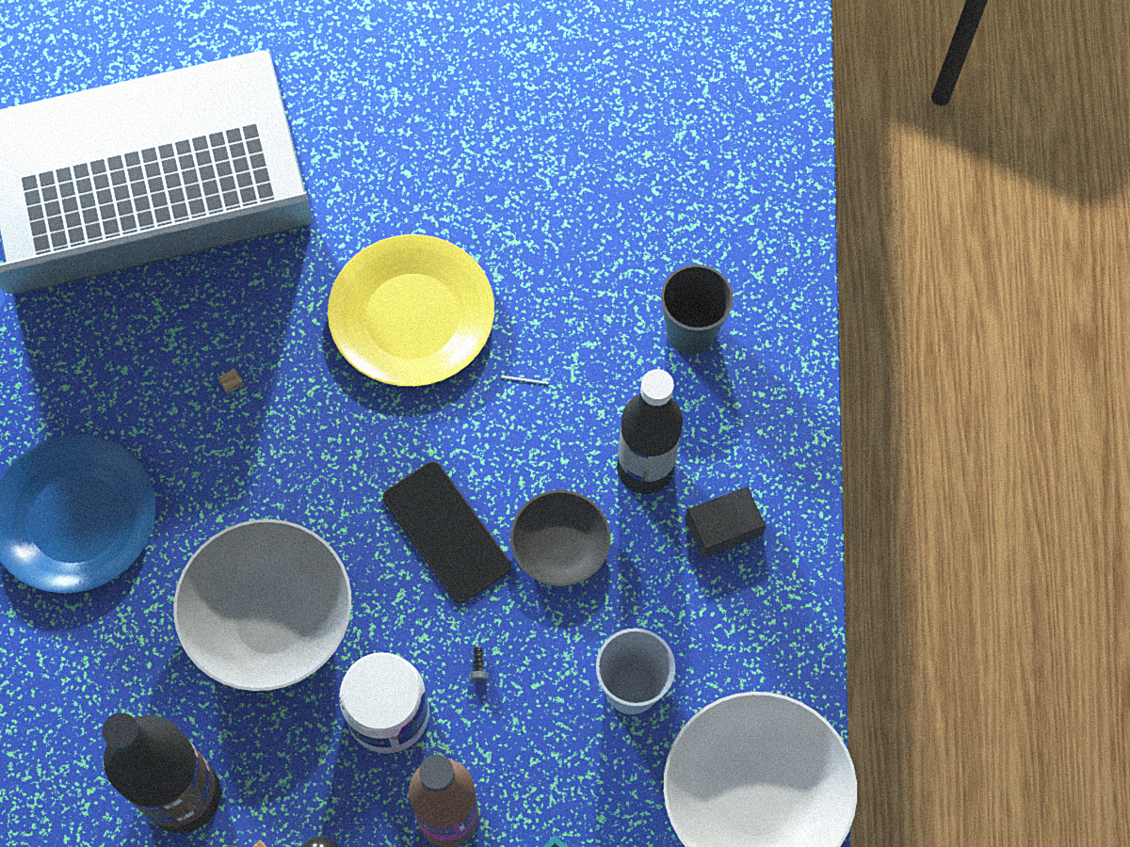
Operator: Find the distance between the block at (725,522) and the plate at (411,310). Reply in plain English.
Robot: They're about 1.4 feet apart.
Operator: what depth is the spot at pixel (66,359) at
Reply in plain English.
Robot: Roughly 6.8 feet from the viewpoint.
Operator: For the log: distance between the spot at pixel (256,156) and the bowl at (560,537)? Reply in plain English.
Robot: Straight line: 1.8 feet.
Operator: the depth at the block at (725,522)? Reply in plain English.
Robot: Estimated at 6.5 feet.
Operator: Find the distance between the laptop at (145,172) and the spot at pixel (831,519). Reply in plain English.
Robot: roughly 2.7 feet
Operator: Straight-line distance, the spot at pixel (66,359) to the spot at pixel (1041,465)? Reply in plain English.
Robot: It's about 4.4 feet.
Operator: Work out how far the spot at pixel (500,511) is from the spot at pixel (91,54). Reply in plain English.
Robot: Around 2.4 feet, point to point.
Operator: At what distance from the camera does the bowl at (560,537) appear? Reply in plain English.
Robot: Maybe 6.6 feet.
